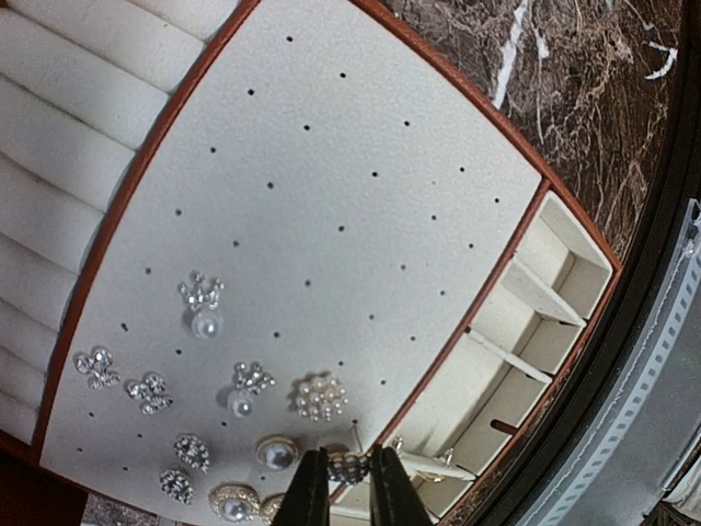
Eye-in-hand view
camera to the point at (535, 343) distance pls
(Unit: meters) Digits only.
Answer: 0.14
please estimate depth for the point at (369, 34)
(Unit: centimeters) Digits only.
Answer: 7
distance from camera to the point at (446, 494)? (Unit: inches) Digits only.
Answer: 5
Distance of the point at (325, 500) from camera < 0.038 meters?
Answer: No
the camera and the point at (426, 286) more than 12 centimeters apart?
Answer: No
